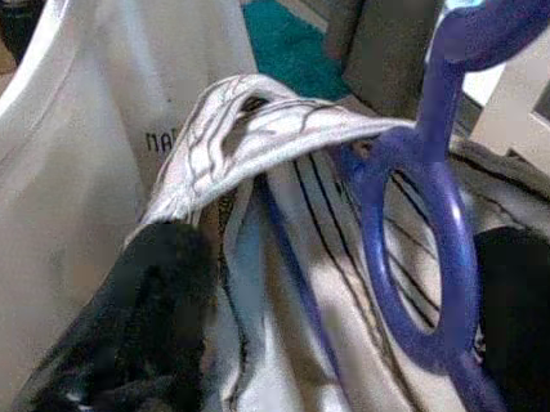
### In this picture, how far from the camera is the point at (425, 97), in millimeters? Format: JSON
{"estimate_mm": 82}

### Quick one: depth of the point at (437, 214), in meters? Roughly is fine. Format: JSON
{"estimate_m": 0.08}

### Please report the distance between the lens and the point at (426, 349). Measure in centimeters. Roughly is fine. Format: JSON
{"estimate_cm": 10}

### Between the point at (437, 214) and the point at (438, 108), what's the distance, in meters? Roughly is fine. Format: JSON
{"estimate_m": 0.02}

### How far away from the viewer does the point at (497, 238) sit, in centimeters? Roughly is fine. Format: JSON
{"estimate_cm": 9}

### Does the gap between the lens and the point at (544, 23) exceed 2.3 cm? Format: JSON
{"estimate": true}

